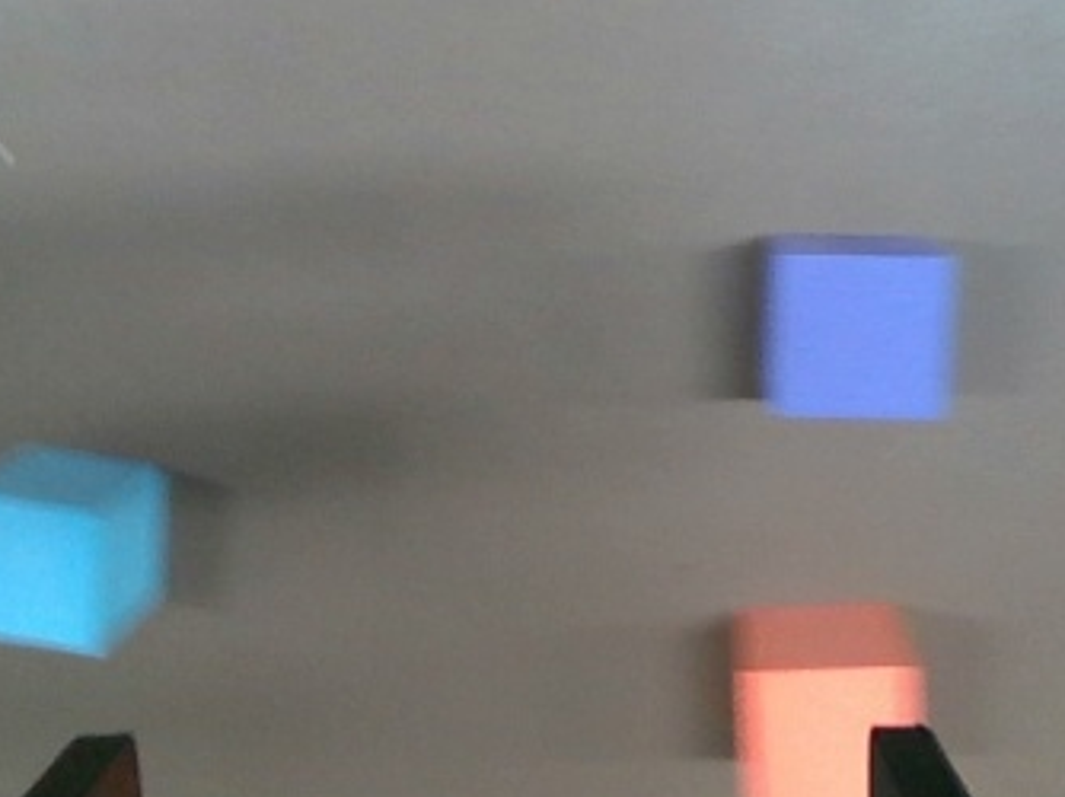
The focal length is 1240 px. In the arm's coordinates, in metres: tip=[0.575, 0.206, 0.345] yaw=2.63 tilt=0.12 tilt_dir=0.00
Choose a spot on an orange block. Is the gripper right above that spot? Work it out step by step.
Orange block: at (824, 671)
Going straight down, the gripper lands at: (643, 300)
Gap right in the picture ≈ 0.071 m
Gap up in the picture ≈ -0.133 m
Picture right, in the arm's axes = (cos(yaw), sin(yaw)) = (cos(2.63), sin(2.63)) = (-0.872, 0.490)
Picture up, in the arm's axes = (-sin(yaw), cos(yaw)) = (-0.490, -0.872)
Move = gap right · picture right + gap up · picture up = 0.071 · (-0.872, 0.490) + (-0.133) · (-0.490, -0.872) = (0.003, 0.151) m
Target = tip + move = (0.575, 0.206) + (0.003, 0.151) = (0.578, 0.357) m
Distance to move = √(0.003² + 0.151²) = 0.151 m
Lined up (within 0.02 m)? 0.151 ≥ 0.02, so no
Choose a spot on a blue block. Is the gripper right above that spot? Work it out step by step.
Blue block: at (58, 533)
Going straight down, the gripper lands at: (643, 300)
Gap right in the picture ≈ -0.224 m
Gap up in the picture ≈ -0.082 m
Picture right, in the arm's axes = (cos(yaw), sin(yaw)) = (cos(2.63), sin(2.63)) = (-0.872, 0.490)
Picture up, in the arm's axes = (-sin(yaw), cos(yaw)) = (-0.490, -0.872)
Move = gap right · picture right + gap up · picture up = -0.224 · (-0.872, 0.490) + (-0.082) · (-0.490, -0.872) = (0.236, -0.038) m
Target = tip + move = (0.575, 0.206) + (0.236, -0.038) = (0.811, 0.168) m
Distance to move = √(0.236² + (-0.038)²) = 0.239 m
Lined up (within 0.02 m)? 0.239 ≥ 0.02, so no
